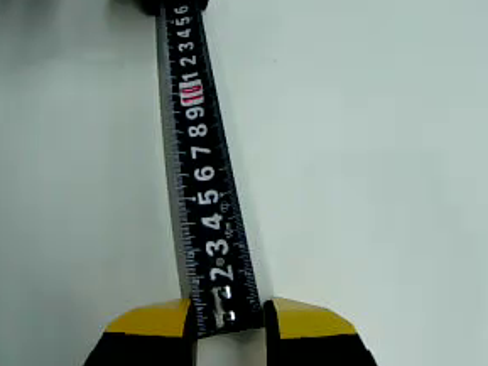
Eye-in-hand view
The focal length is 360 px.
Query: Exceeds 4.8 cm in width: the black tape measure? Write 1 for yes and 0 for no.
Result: 0
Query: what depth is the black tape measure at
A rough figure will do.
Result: It's roughly 13 cm from the lens.
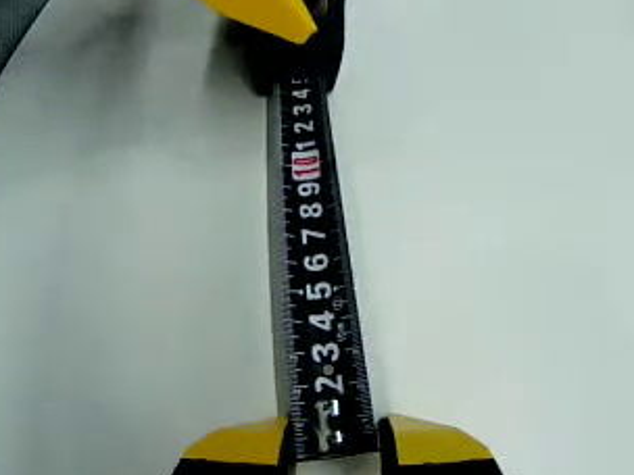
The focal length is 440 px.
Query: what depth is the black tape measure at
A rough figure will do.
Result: It's roughly 13 cm from the lens.
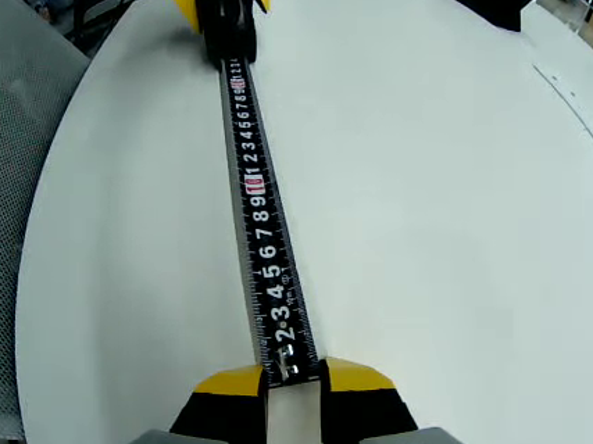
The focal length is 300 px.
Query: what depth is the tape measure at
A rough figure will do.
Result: It's roughly 11 cm from the lens.
